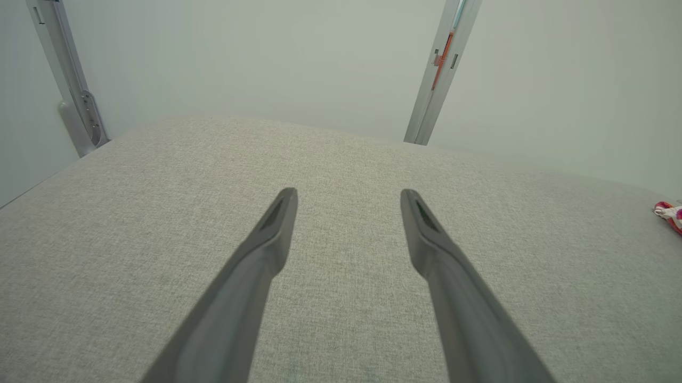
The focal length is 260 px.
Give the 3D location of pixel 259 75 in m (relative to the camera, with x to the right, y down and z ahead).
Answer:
(-0.224, -0.293, 0.709)

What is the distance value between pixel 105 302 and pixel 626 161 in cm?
121.1

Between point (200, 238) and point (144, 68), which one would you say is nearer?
point (200, 238)

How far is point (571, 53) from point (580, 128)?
0.736 ft

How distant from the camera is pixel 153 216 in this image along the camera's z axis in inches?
9.22

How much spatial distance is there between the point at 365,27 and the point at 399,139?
312 millimetres

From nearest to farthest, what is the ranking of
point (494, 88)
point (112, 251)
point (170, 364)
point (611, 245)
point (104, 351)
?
point (170, 364) → point (104, 351) → point (112, 251) → point (611, 245) → point (494, 88)

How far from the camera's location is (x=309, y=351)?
167 millimetres

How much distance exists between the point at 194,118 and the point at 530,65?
2.575 feet

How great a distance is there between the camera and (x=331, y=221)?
0.846 feet

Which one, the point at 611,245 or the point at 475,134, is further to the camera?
the point at 475,134

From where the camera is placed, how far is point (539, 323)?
0.202 metres

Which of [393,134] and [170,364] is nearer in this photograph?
[170,364]

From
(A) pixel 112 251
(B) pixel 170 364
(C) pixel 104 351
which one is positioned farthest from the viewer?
(A) pixel 112 251

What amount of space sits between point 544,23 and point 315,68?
56.5cm

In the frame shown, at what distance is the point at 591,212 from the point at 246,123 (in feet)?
1.768

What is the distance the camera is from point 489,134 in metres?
0.753

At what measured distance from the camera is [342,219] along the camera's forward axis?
26.2cm

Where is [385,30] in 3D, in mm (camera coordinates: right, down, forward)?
(110, -372, 629)

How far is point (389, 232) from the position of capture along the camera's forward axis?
0.256 m

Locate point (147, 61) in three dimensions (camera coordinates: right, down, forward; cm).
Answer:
(-54.2, -33.8, 70.8)

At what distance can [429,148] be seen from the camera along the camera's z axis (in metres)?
0.461

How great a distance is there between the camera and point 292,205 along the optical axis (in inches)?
3.69
